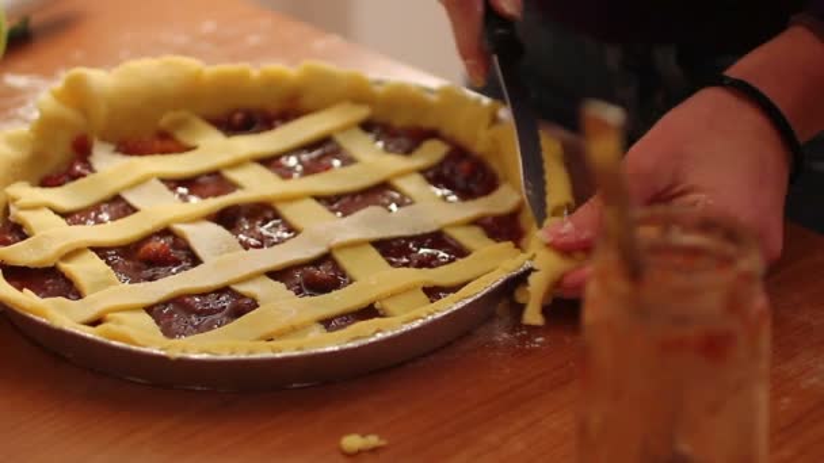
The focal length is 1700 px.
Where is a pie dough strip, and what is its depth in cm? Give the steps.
Pixel: (289, 255)
Endpoints: (0, 295), (517, 194)
Span in the image = sqrt((517 - 0)^2 + (295 - 194)^2) = 527 px
Actual span: about 25.3 cm
Depth = focal length * actual span / span in the image = 1700 * 25.3 / 527 = 81.6 cm
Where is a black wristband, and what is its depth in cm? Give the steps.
Pixel: (771, 115)
Endpoints: (724, 75), (802, 169)
Span in the image = sqrt((802 - 724)^2 + (169 - 75)^2) = 122 px
Actual span: about 5.7 cm
Depth = focal length * actual span / span in the image = 1700 * 5.7 / 122 = 79.4 cm
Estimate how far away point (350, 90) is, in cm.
94.9
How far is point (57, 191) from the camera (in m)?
0.865
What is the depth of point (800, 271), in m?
0.819
